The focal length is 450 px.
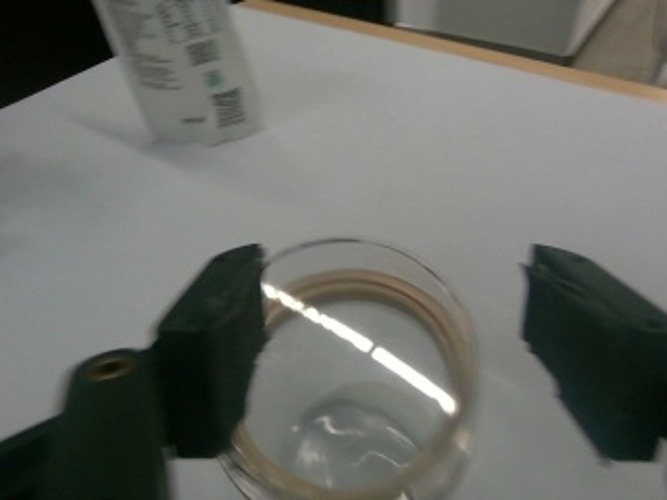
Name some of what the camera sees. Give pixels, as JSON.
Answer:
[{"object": "glass", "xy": [363, 365]}]

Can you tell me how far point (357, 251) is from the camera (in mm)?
287

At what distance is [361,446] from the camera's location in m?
0.206

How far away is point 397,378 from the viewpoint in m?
0.225

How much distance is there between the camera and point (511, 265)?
26.4 cm

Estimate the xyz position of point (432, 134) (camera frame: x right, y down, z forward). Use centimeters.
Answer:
(8.0, -9.3, 36.0)

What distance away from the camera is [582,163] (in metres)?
0.317

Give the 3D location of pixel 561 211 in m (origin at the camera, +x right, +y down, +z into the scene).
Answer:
(0.150, -0.025, 0.289)

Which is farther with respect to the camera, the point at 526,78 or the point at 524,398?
the point at 526,78

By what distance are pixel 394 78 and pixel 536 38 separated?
146.0cm

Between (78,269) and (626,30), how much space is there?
2.255 m

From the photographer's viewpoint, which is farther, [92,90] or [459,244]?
[92,90]

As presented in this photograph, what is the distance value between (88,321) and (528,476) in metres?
0.250

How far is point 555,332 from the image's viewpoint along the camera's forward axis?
3.22 inches

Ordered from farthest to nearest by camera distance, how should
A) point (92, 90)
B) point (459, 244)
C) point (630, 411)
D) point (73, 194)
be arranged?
1. point (92, 90)
2. point (73, 194)
3. point (459, 244)
4. point (630, 411)

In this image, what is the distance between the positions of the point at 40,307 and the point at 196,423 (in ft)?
0.872

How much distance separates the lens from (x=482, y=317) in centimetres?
24.3

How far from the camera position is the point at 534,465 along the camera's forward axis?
0.191m
